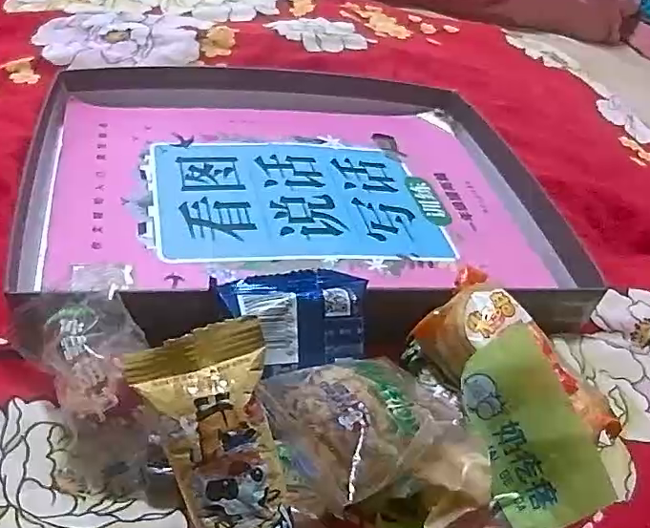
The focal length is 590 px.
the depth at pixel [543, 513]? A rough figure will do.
About 0.20 metres
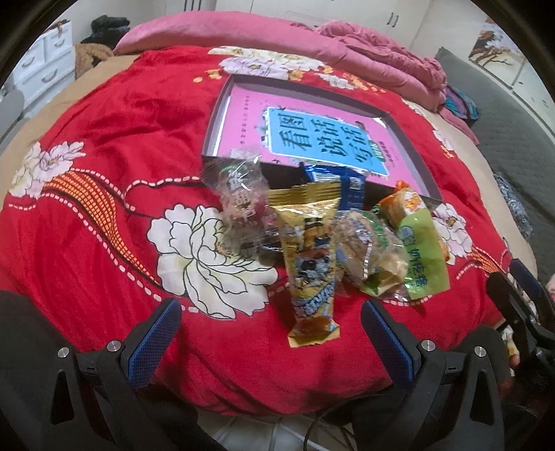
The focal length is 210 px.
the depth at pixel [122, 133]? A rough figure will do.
About 0.20 metres
